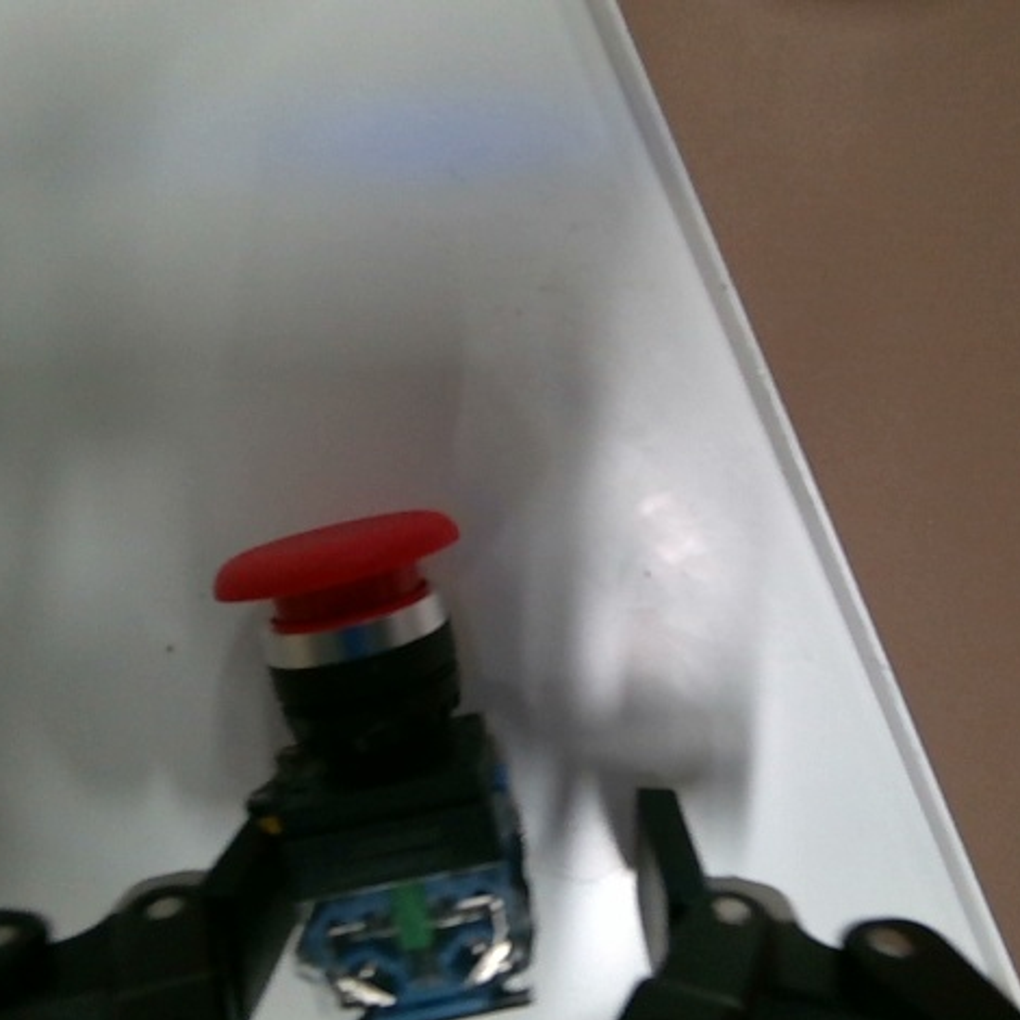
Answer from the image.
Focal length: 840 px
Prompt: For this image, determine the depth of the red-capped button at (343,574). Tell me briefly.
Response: Measured from the camera, the red-capped button at (343,574) is 5.2 inches away.

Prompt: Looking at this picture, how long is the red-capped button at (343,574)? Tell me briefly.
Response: Judging from the image, the red-capped button at (343,574) is about 1.3 inches long.

